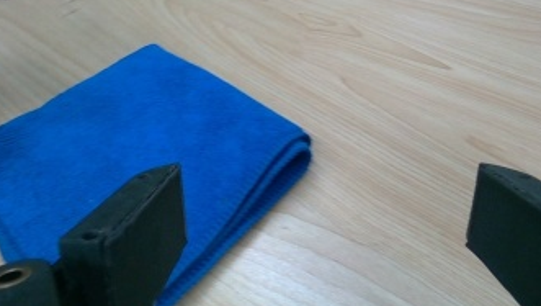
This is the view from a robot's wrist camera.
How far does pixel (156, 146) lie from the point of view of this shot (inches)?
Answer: 8.2 in.
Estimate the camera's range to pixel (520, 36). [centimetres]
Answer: 24.9 cm.
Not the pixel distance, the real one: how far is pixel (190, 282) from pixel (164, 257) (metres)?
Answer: 0.084 m.
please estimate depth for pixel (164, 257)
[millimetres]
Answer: 87 mm.
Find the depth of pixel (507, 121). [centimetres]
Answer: 20.3 cm.
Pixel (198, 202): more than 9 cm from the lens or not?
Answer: Yes.
